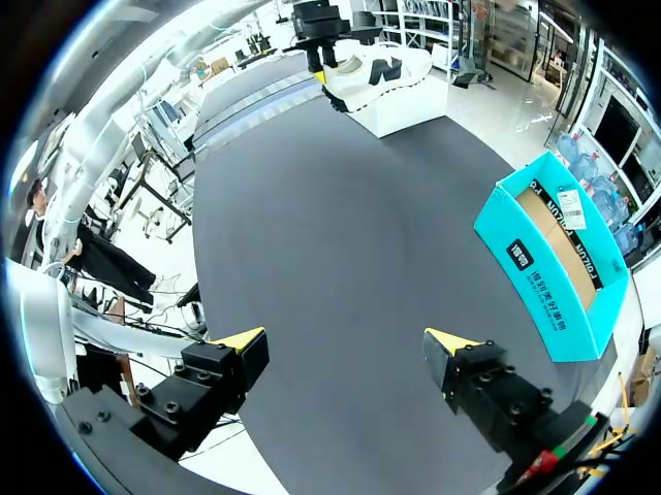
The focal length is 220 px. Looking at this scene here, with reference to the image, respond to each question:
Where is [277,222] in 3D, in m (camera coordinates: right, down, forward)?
(-0.177, -0.081, 0.536)

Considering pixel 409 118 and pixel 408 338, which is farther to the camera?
pixel 409 118

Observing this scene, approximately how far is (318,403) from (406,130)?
2.571 ft

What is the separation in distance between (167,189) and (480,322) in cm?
246.2

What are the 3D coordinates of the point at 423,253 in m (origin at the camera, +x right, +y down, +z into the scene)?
(0.165, -0.001, 0.437)

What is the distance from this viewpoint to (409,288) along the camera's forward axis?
1.357ft

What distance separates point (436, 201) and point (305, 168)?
1.250ft

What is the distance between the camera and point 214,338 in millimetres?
434

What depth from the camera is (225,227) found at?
1.865 feet

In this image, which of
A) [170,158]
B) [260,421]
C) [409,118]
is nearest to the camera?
[260,421]

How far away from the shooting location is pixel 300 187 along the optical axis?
22.52 inches

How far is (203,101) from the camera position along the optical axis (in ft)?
4.507

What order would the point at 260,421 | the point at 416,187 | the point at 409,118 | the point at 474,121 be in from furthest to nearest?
1. the point at 474,121
2. the point at 409,118
3. the point at 416,187
4. the point at 260,421

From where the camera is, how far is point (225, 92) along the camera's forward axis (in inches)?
50.38

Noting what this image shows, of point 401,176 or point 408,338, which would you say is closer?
point 408,338

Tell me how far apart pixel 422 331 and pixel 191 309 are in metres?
1.113

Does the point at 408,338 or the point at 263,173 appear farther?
the point at 263,173

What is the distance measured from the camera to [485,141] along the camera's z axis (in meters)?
1.578

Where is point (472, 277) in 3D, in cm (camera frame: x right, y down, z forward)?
(26.4, 5.1, 39.6)

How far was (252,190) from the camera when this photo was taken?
0.607m

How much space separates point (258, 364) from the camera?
0.098 metres

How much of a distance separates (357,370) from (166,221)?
104.45 inches

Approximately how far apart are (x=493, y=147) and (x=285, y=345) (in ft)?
7.376
